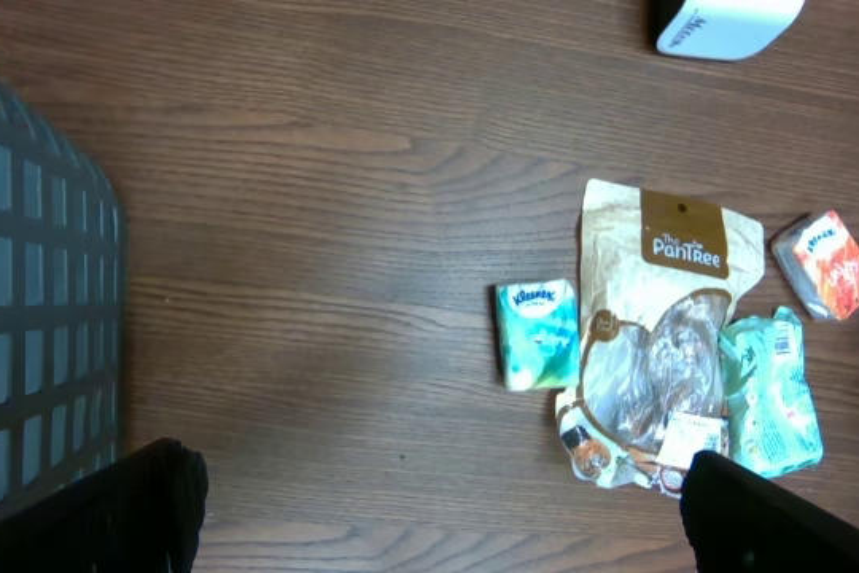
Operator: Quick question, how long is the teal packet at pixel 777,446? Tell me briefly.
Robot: Roughly 11.7 cm.
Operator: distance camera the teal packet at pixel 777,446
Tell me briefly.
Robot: The camera is 38.6 cm from the teal packet at pixel 777,446.
